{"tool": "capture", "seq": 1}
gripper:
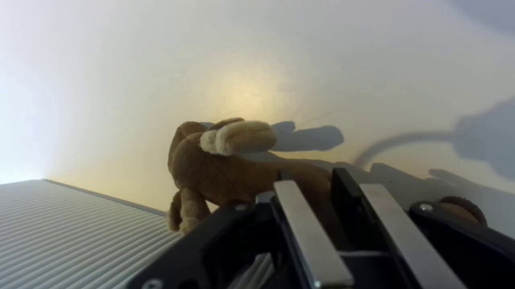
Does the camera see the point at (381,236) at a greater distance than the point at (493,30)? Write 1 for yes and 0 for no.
0
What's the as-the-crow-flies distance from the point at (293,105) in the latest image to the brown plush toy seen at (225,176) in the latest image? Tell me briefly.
My estimate is 3.2 inches.
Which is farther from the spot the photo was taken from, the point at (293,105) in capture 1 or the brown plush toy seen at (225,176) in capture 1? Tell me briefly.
The point at (293,105) in capture 1, by depth.
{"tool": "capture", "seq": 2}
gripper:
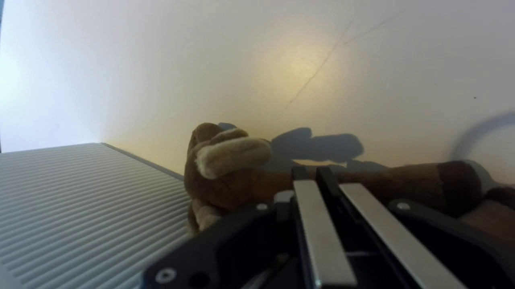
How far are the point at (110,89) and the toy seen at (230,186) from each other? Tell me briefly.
My estimate is 8.3 inches.
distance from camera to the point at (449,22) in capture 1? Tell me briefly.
Roughly 7.1 inches.
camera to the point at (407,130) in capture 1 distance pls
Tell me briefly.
I'd estimate 7.9 inches.
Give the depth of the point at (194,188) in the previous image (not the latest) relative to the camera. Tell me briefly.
About 6.9 inches from the camera.
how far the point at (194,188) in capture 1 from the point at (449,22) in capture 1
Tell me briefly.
Around 7.3 inches, point to point.
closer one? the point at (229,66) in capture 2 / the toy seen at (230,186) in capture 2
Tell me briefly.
Going with the toy seen at (230,186) in capture 2.
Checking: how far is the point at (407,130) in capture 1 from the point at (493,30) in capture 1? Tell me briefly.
I get 2.9 inches.
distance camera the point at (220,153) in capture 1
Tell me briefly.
Depth: 6.2 inches.
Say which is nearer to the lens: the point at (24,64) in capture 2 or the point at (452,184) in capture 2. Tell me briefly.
The point at (452,184) in capture 2, I think.
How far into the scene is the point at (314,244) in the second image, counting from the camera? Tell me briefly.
It's about 3.5 inches away.
